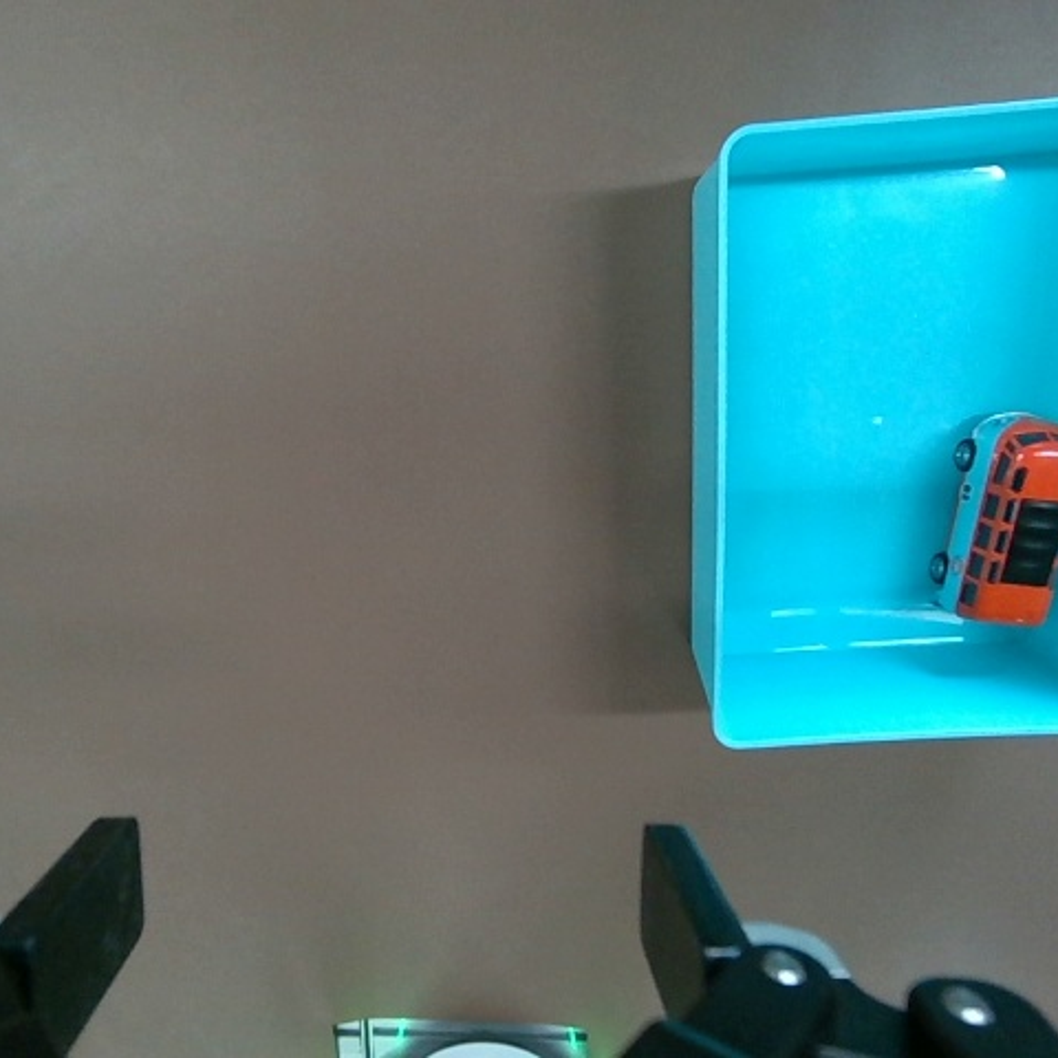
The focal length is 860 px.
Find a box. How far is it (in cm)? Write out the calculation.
Location: (706, 441)
Endpoints: (922, 111), (922, 739)
Size in pixels = 739 - 111 = 628 px
Real size ≈ 31.9 cm
Depth = focal length × real size / size in pixels = 860 × 31.9 / 628 = 43.7 cm
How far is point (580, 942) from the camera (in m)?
0.62
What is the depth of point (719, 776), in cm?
58.5
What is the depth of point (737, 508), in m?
0.54
